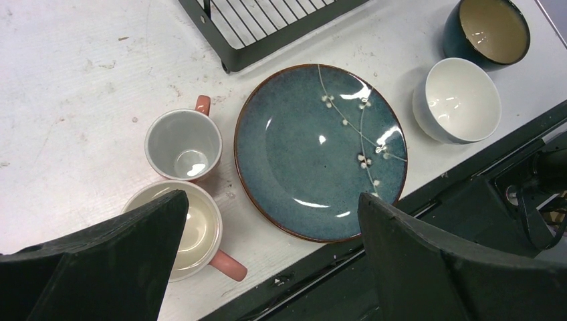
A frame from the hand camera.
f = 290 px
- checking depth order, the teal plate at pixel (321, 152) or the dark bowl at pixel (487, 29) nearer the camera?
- That's the teal plate.
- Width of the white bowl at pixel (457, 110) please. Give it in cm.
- Best guess: 11.2 cm.
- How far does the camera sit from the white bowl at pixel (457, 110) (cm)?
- Looks like 42.0 cm.
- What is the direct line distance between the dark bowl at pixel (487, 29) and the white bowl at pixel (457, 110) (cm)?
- Estimated: 15.4 cm.
